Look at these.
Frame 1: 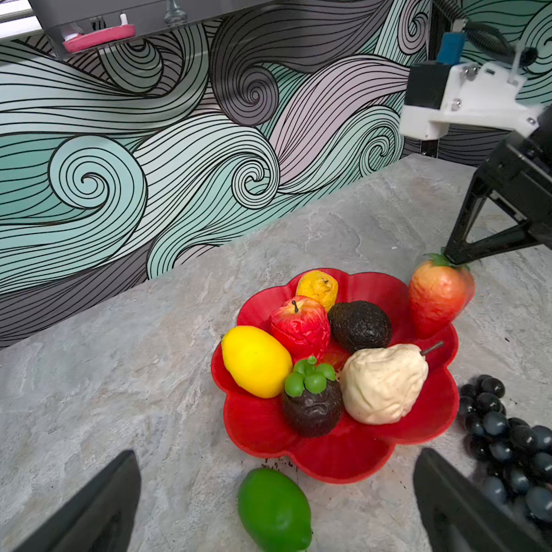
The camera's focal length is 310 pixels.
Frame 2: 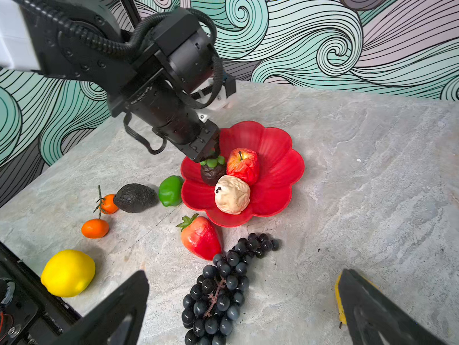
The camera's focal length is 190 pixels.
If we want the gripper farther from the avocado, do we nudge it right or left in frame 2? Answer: right
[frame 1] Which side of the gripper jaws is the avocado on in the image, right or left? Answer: right
